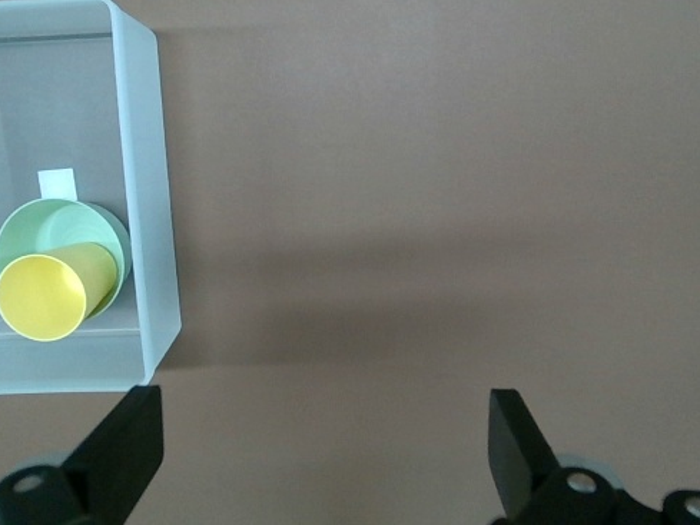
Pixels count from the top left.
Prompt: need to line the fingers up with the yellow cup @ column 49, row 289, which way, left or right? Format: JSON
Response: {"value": "left"}

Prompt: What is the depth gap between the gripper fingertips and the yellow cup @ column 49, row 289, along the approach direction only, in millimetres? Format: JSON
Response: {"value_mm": 301}

